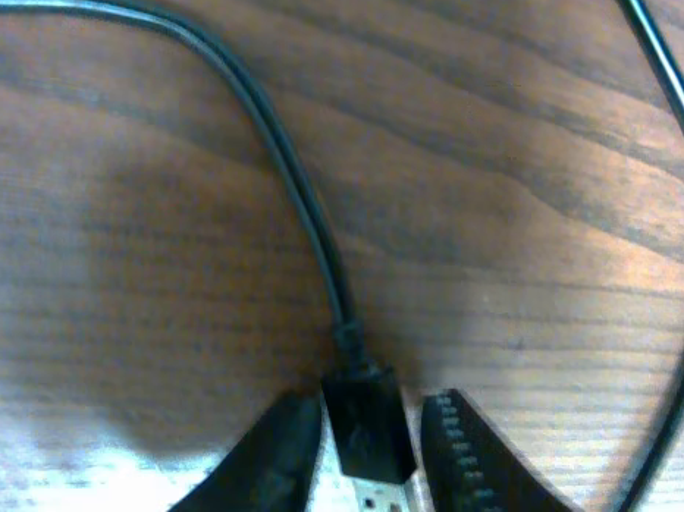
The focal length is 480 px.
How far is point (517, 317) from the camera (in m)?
0.107
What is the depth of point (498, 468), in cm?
6.4
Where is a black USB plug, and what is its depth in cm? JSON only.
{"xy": [361, 393], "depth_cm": 9.1}
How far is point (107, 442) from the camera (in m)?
0.089
